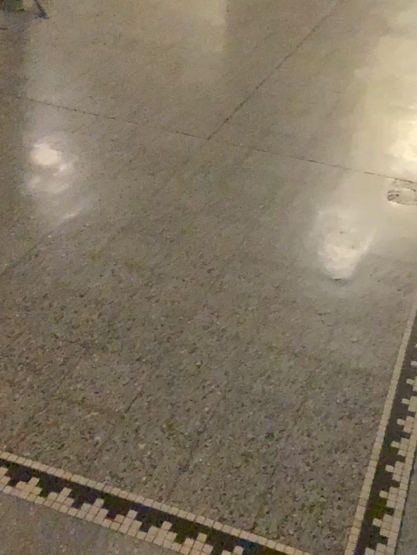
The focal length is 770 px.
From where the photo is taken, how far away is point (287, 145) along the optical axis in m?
3.25

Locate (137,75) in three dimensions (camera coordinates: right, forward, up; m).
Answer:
(-0.35, 3.83, 1.00)

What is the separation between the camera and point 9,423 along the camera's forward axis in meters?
1.90

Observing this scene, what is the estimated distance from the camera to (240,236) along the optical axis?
2.66 m

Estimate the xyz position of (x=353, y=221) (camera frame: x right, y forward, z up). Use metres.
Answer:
(0.52, 2.76, 0.20)

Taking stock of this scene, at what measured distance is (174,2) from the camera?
16.1 ft

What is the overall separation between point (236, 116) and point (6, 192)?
1.16 m

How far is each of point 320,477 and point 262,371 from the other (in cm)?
38

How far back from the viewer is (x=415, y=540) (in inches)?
65.5

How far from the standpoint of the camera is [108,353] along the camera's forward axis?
2.13 m

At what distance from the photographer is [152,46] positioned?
13.7 ft

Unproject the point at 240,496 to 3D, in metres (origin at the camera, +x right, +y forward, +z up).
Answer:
(0.07, 1.74, -0.49)

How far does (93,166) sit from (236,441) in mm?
1490

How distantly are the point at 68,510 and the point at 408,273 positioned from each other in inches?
53.4

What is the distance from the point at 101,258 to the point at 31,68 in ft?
5.61

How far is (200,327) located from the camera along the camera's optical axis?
224 centimetres

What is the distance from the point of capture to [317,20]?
4.77m
